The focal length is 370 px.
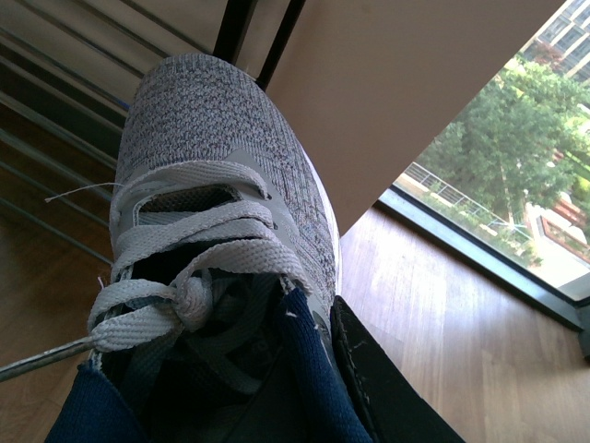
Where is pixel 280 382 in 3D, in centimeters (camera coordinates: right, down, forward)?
(-0.3, 2.8, 6.6)

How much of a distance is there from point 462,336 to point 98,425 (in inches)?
46.07

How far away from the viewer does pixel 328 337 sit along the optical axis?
3.16 inches

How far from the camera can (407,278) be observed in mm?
1121

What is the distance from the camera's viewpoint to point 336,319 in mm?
81

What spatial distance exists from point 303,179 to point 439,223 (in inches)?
46.01

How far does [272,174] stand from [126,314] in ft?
0.23

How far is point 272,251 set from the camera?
8.2 cm

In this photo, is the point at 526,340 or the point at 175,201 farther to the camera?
the point at 526,340

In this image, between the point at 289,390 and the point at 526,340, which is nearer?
the point at 289,390

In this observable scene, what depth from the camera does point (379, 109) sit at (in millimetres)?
506

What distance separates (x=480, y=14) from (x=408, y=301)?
81.2cm

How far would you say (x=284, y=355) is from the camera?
0.233 ft

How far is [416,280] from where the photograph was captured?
113.7cm

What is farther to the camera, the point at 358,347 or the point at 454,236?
the point at 454,236

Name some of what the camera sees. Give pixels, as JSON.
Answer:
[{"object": "rack bars", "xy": [55, 93]}, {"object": "floor-level window", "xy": [517, 185]}]

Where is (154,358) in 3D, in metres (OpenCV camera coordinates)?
(-0.033, 0.031, 0.085)

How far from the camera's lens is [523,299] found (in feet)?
4.12
